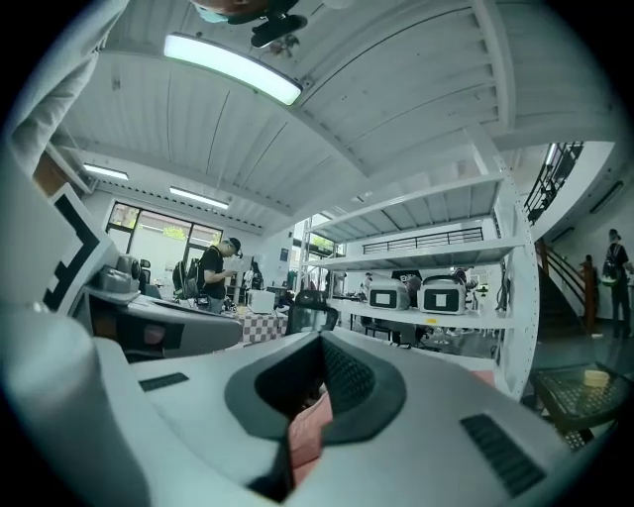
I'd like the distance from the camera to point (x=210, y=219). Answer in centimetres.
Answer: 365.4 cm
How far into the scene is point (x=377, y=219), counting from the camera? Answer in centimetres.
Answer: 137.8 cm
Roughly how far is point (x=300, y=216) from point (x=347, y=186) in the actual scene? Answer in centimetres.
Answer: 126.0 cm
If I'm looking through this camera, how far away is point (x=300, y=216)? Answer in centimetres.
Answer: 313.5 cm
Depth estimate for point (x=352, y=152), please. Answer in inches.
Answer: 68.5 in
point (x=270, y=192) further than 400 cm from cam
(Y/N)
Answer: N
